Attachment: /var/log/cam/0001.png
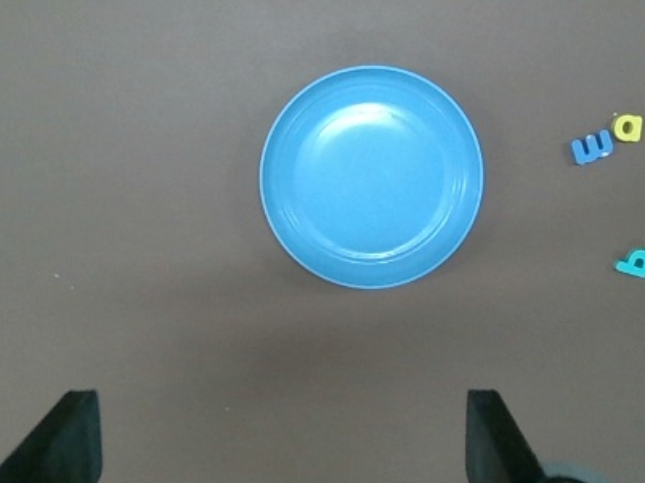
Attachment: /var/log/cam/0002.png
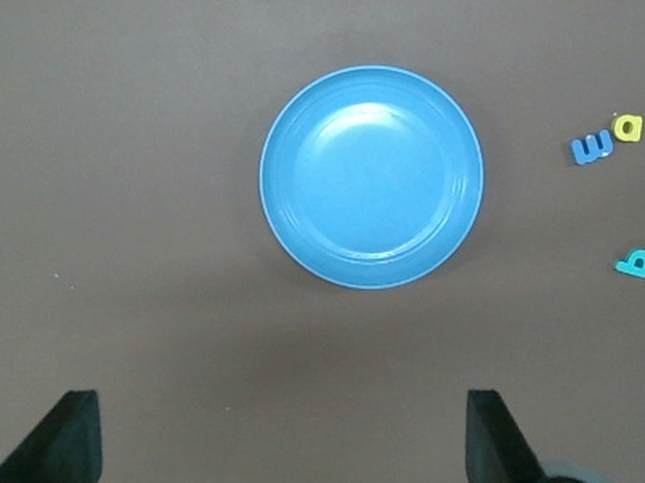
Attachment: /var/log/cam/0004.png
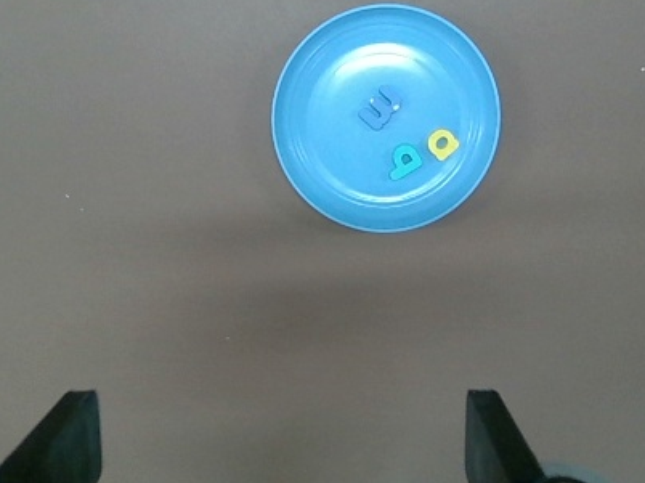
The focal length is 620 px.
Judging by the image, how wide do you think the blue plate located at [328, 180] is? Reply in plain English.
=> Close to 7.8 inches.
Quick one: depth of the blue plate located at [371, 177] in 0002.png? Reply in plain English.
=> The camera is 22.2 inches from the blue plate located at [371, 177] in 0002.png.
